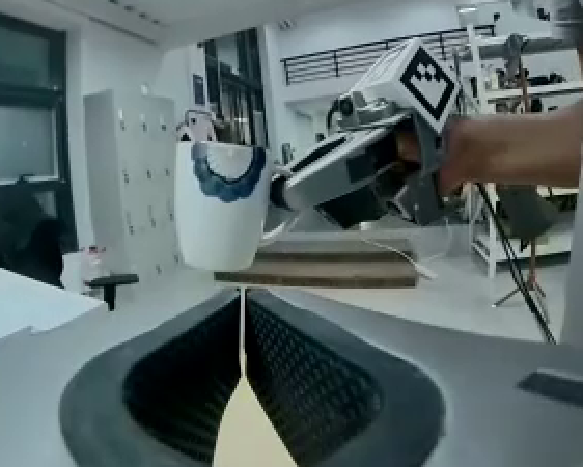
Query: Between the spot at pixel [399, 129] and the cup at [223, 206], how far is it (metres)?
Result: Best guess: 0.159 m.
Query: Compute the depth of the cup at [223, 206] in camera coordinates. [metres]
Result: It's roughly 0.213 m from the lens.
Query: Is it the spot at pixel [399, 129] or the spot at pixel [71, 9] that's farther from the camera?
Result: I'd go with the spot at pixel [71, 9].
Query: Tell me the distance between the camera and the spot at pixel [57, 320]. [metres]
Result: Depth: 0.313 m.
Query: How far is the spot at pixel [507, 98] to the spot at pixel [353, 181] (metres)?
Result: Around 2.651 m.
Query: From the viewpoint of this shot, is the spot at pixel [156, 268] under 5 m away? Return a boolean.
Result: True
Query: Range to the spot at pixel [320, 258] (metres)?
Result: The depth is 3.073 m.
